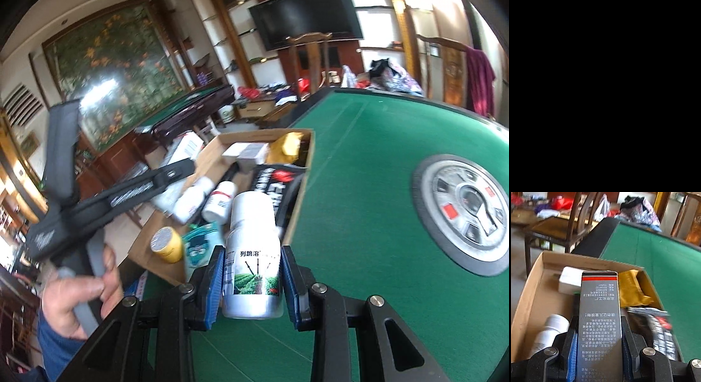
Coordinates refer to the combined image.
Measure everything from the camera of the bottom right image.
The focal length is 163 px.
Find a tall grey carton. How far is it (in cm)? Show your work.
Position in the image: (599, 321)
Edge pixels: (577, 337), (621, 336)
Size in pixels = √((621 − 577)² + (337 − 336)²) = 44 px
Physical size ≈ 2.6 cm
Distance = focal length × physical size / size in pixels = 163 × 2.6 / 44 = 9.6 cm
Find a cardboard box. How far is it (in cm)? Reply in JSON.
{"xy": [537, 279], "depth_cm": 25.5}
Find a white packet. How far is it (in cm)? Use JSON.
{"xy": [570, 280], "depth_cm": 25.0}
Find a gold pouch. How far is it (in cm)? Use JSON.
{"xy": [633, 287], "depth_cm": 25.5}
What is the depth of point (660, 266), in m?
0.426
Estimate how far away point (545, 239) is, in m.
1.046
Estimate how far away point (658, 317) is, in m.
0.197
